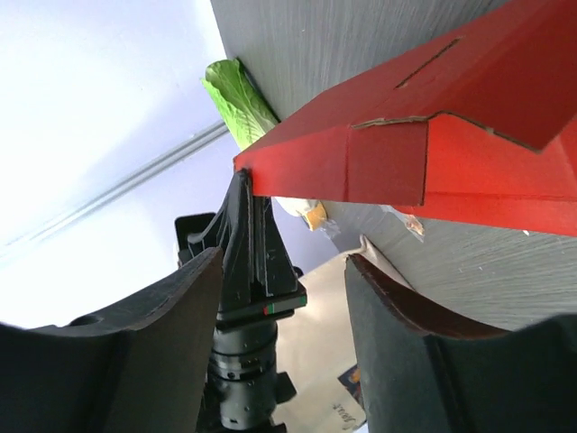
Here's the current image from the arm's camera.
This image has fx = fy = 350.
**Question:** Compute the depth of the point at [401, 254] in camera coordinates.
**Answer:** around 440 mm

**Question:** Given the point at [126, 316] and the point at [387, 211], return the one closer to the camera.
**Answer:** the point at [126, 316]

**Question:** Any idea how far the point at [236, 99] is from the point at [18, 171]?
**Answer:** around 457 mm

**Question:** How much distance lies between the point at [126, 316] and the point at [59, 298], point to point?
**Answer:** around 948 mm

**Question:** How long would a straight line from the point at [387, 211] to the point at [401, 254] be?
**Answer:** around 75 mm

